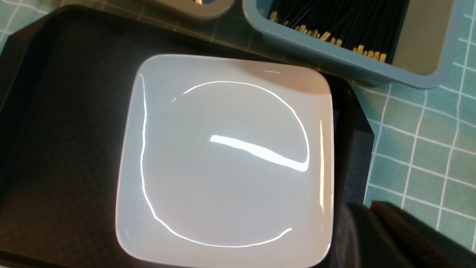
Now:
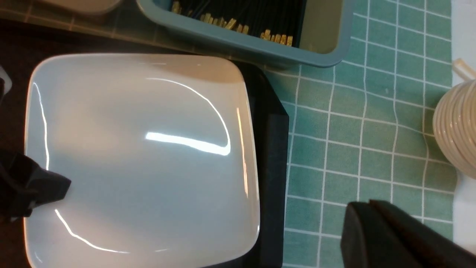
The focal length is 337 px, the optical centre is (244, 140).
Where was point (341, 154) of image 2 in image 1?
[424, 181]
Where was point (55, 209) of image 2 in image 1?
[143, 192]
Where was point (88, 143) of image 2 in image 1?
[179, 136]
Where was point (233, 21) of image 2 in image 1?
[327, 34]
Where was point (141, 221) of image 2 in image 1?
[217, 216]
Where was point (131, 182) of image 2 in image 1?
[212, 178]
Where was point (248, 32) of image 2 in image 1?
[341, 46]
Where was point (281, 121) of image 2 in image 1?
[365, 138]
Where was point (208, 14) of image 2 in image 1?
[303, 26]
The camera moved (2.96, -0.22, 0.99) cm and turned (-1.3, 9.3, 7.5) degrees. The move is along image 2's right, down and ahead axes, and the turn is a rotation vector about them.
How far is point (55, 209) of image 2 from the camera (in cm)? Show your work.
In image 1: (143, 192)
Lens distortion: small
Without the rotation = (143, 192) rotated by (1.3, -9.3, -7.5) degrees = (88, 204)
Disparity in x = 88 − 55 = 33 px
Pixels from centre = 88 − 244 = -156 px
Depth = (focal length × move right − pixels from centre × move ahead) / disparity = (337 × 2.96 − (-156) × 0.99) / 33 = (997.52 − (-154.44)) / 33 = 1151.96 / 33 = 34.9 cm
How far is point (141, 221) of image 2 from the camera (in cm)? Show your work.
In image 1: (217, 216)
Lens distortion: small
Without the rotation = (217, 216) rotated by (1.3, -9.3, -7.5) degrees = (171, 216)
Disparity in x = 171 − 141 = 30 px
Pixels from centre = 171 − 244 = -73 px
Depth = (focal length × move right − pixels from centre × move ahead) / disparity = (337 × 2.96 − (-73) × 0.99) / 30 = (997.52 − (-72.27)) / 30 = 1069.79 / 30 = 35.7 cm
